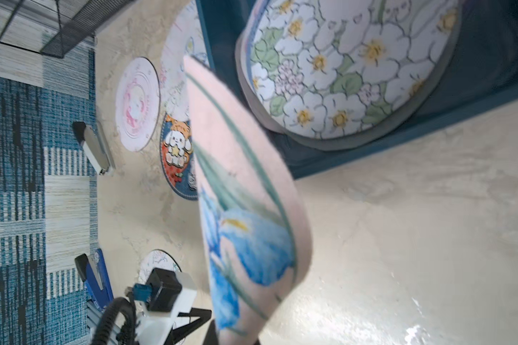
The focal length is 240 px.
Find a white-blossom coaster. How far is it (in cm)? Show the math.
Location: (348, 60)
Opposite edges: (237, 68), (444, 68)
Size in the image = 444 - 237 = 207 px
Physical size ≈ 20.3 cm
Distance = focal length * physical size / size in the image = 240 * 20.3 / 207 = 23.5 cm
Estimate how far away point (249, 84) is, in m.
0.296
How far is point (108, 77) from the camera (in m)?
0.600
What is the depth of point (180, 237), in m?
0.445
